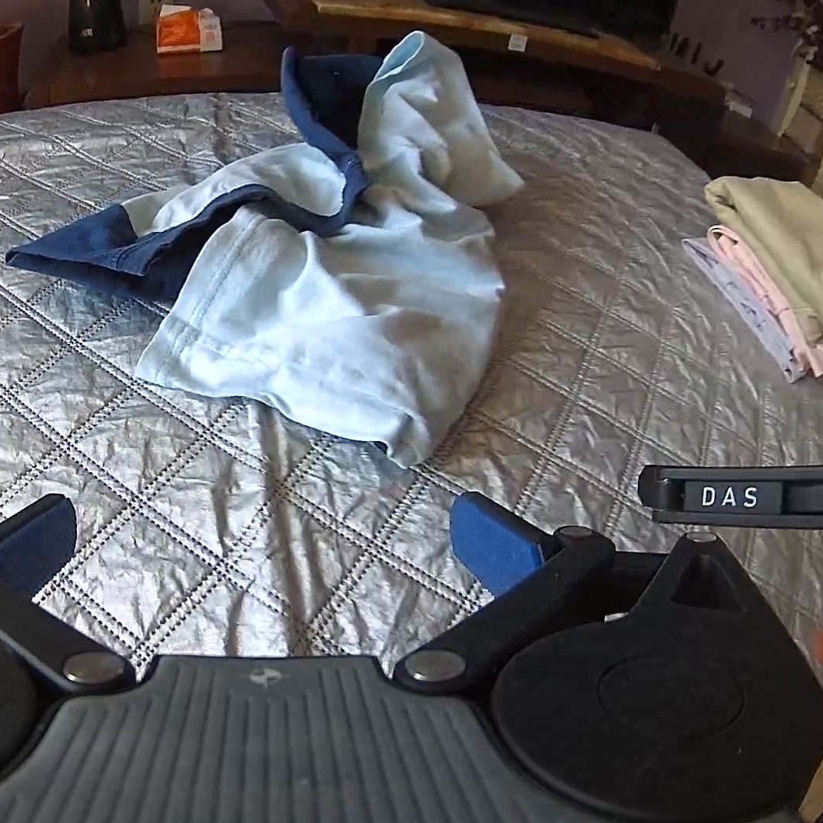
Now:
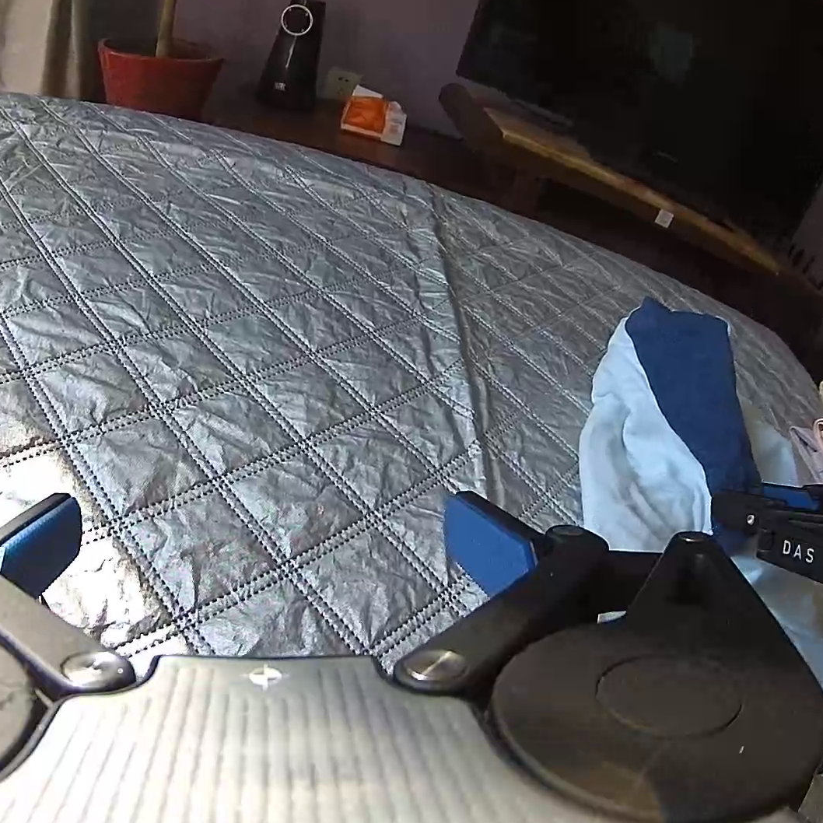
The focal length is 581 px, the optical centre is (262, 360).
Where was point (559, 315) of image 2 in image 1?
hidden
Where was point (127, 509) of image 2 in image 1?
out of view
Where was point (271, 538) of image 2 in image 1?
hidden
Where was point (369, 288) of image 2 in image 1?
hidden
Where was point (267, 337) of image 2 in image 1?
[27, 339]
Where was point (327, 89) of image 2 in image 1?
[140, 16]
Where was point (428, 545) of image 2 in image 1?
[197, 518]
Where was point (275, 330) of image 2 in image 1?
[36, 329]
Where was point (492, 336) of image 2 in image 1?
hidden
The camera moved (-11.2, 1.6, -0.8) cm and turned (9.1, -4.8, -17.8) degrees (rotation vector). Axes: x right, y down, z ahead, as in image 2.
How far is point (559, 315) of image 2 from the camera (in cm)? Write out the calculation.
Match in image 1: hidden, so can't triangulate
Depth: about 45.3 cm
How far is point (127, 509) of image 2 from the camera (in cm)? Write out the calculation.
Match in image 1: out of view, so can't triangulate
Depth: about 23.6 cm
